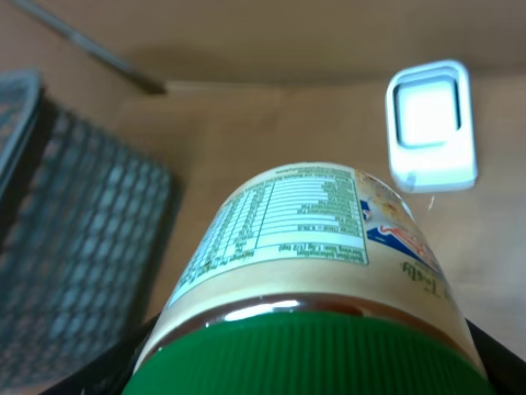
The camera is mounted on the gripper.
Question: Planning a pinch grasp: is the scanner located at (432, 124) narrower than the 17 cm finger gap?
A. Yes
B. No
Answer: A.

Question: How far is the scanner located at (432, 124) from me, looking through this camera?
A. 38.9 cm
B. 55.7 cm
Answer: A.

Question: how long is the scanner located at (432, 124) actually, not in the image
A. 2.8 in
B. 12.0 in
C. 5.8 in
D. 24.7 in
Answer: C.

